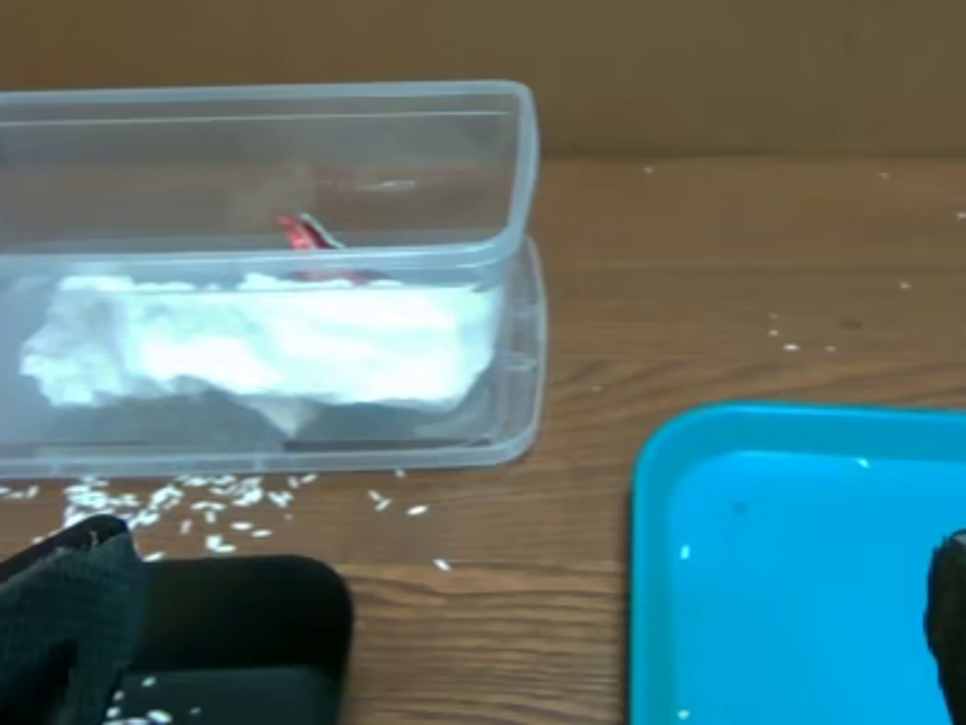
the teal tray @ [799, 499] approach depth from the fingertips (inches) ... 7.0
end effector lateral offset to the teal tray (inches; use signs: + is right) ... 4.0
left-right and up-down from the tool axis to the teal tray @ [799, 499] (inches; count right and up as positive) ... [4.0, -5.9]
